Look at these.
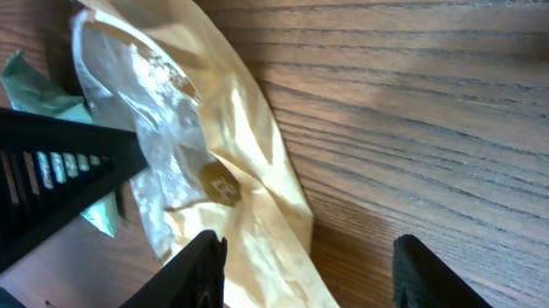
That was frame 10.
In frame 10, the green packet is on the left.
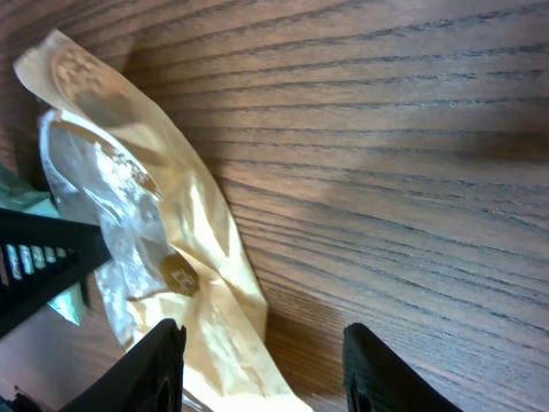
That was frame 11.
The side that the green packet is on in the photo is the left.
